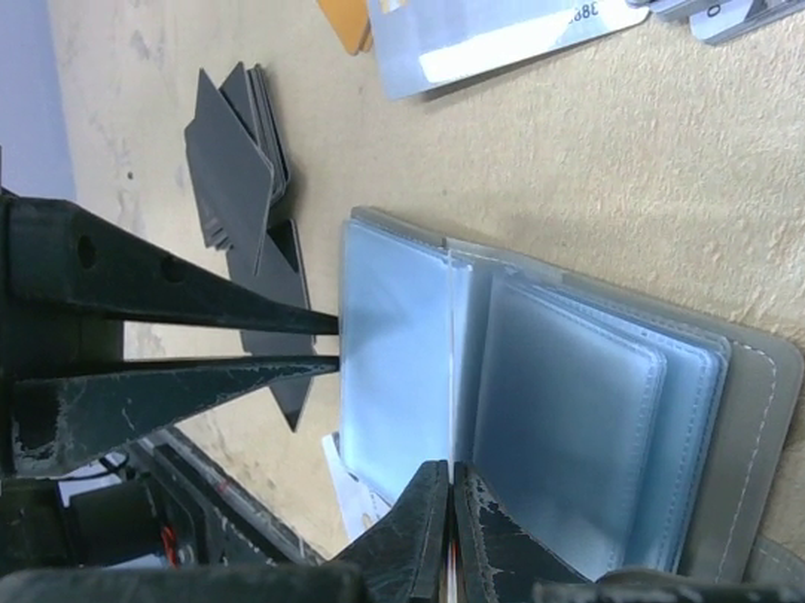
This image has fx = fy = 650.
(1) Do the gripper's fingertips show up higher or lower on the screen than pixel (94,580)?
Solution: higher
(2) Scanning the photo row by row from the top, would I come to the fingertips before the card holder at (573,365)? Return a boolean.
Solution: false
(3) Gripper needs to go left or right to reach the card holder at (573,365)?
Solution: right
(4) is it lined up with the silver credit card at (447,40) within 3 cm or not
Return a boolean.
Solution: false
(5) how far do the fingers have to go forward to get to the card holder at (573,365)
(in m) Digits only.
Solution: 0.022
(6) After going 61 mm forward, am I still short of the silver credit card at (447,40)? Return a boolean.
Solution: true
